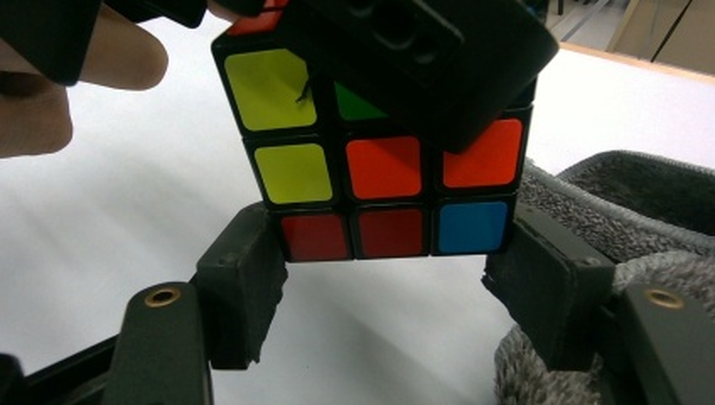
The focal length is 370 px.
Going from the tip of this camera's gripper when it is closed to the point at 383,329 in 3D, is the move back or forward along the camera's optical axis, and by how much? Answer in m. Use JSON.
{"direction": "forward", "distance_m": 0.029}

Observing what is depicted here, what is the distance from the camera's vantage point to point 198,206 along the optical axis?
0.19 metres

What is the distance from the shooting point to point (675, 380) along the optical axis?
0.04 metres

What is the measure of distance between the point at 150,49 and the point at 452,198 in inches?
3.71

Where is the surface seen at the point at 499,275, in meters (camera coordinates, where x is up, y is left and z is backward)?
(-0.018, -0.034, -0.087)

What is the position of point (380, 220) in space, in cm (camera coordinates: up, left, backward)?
(-0.4, -0.5, -7.9)

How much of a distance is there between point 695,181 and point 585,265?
0.12 meters

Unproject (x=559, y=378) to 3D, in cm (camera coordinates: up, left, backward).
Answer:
(-5.1, -5.8, -10.4)

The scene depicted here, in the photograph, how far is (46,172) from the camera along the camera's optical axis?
0.681 feet

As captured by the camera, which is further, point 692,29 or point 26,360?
point 692,29

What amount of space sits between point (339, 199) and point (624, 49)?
168.9cm

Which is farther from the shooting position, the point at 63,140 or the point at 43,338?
the point at 43,338

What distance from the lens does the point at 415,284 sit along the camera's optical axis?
0.16 m

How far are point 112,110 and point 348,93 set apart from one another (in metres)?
0.27

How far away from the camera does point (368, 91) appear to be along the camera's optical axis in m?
0.05

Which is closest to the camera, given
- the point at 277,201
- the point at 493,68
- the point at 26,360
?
the point at 493,68

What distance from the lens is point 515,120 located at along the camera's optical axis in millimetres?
64

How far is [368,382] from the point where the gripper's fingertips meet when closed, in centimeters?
5.8

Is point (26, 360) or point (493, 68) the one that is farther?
point (26, 360)

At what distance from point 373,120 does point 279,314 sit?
10.5 cm

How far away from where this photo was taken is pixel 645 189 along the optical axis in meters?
0.17

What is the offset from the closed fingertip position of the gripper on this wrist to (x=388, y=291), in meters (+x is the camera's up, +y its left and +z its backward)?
(-0.031, -0.005, -0.042)

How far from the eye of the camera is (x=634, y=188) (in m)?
0.18

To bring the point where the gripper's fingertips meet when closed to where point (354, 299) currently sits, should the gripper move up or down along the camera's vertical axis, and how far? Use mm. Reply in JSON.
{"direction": "down", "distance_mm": 34}

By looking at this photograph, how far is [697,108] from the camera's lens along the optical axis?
28.1 cm

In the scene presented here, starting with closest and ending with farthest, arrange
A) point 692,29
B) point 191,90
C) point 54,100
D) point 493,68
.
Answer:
point 493,68, point 54,100, point 191,90, point 692,29

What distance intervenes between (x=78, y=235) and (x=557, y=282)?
20.1 cm
